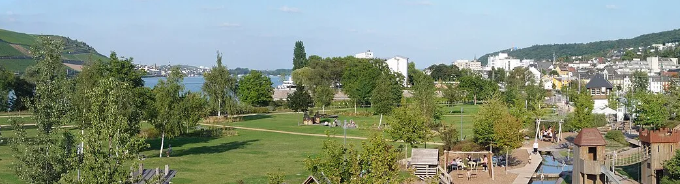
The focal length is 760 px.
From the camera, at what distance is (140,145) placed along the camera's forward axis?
1714 cm

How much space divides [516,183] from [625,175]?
687 cm

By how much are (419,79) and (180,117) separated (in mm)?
32434

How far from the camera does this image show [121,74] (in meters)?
54.7

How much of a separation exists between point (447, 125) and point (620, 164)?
24623 mm

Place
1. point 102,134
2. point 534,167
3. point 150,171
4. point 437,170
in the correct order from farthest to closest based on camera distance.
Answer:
point 534,167
point 437,170
point 150,171
point 102,134

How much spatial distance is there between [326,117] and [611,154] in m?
38.3

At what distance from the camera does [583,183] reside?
36.9 metres

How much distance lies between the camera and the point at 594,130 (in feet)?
124

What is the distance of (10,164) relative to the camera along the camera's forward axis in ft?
120

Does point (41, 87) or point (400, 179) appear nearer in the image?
point (400, 179)

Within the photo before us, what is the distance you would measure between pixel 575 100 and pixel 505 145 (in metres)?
24.1

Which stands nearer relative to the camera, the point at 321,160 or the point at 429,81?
the point at 321,160

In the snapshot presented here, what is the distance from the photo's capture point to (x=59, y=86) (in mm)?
23767

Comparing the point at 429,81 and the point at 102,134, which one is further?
the point at 429,81

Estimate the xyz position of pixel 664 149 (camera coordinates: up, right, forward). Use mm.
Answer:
(-2650, 14645, 36216)

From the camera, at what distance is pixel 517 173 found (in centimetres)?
4054

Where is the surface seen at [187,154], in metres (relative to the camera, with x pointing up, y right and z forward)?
(-3.70, -9.00, 43.83)

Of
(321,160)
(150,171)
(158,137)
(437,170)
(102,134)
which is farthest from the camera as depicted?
(158,137)

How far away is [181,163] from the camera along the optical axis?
39.7 metres

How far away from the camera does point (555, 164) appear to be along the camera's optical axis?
154ft

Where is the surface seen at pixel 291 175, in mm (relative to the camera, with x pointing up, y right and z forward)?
(-3980, -2346, 36130)

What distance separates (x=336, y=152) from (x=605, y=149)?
21683 mm
